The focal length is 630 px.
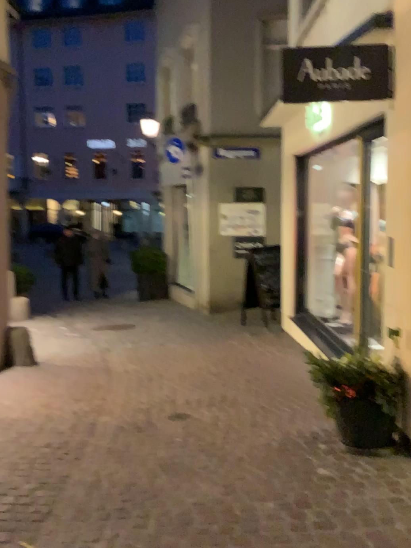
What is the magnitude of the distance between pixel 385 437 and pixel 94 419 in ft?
7.03

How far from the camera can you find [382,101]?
441 cm

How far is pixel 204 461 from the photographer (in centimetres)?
395

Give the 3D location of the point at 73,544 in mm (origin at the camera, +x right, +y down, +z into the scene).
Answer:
(-593, 1218, 2923)

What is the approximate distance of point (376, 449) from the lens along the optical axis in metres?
4.02

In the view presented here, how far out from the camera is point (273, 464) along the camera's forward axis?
386 cm

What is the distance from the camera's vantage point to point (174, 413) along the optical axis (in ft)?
16.3

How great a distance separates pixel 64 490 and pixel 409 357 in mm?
2164

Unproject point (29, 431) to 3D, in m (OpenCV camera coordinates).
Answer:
(-1.25, 1.12, 4.57)

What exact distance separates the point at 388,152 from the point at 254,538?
8.19ft

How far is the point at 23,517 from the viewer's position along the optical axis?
321 centimetres

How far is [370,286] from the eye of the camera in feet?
15.6

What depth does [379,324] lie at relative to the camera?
14.9 feet

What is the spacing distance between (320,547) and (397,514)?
0.52 m

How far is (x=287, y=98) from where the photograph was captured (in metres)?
4.42

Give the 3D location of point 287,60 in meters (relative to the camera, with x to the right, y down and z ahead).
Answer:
(0.56, -1.47, 4.27)
